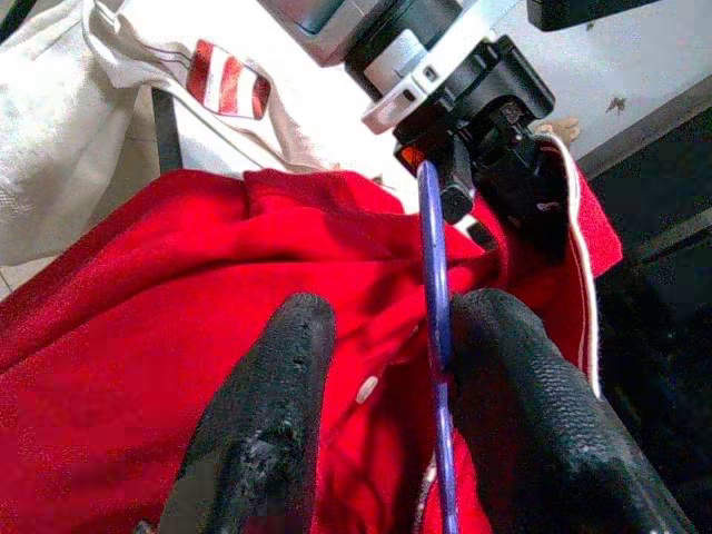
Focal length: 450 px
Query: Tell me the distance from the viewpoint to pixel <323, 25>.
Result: Somewhere near 15.8 cm.
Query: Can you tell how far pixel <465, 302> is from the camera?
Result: Around 9.3 cm.
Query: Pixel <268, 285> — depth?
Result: 18.7 cm from the camera.
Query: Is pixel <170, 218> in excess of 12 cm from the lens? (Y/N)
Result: Y
